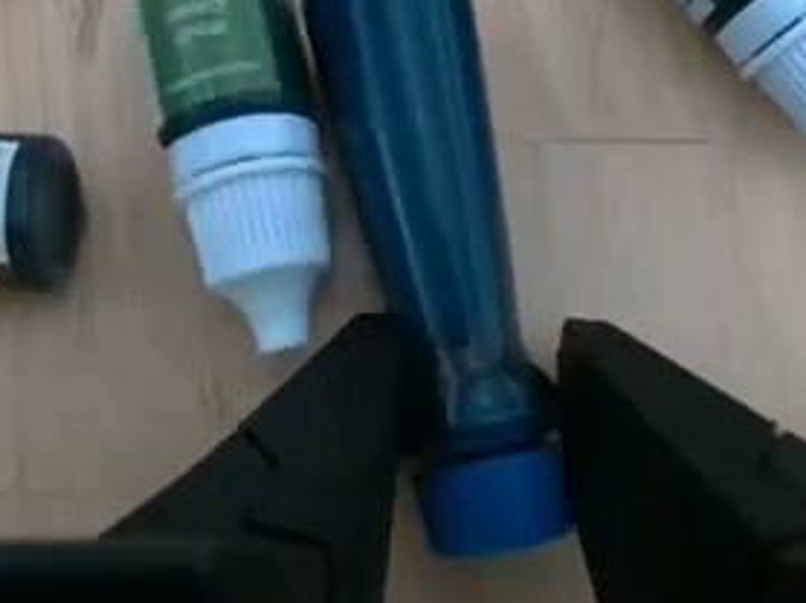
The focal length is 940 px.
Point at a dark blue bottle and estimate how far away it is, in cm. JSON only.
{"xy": [392, 30], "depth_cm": 10.6}
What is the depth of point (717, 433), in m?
0.074
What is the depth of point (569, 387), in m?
0.096
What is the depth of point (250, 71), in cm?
10.3
